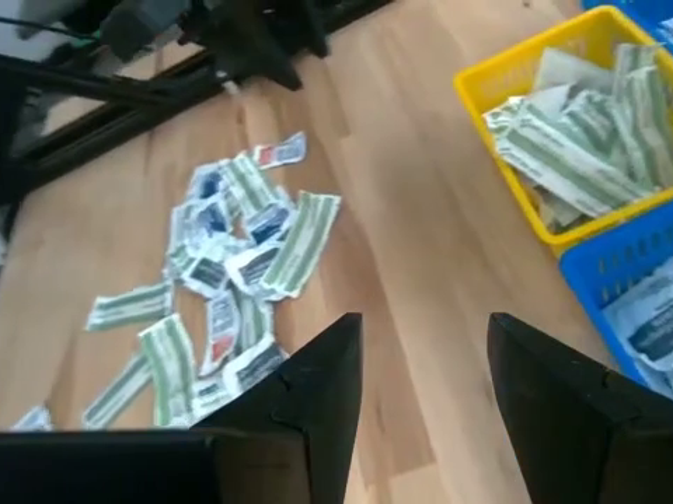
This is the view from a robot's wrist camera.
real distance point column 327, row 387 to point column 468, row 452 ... 8 inches
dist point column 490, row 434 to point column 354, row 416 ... 7 inches
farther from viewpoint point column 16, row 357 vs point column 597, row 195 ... point column 16, row 357
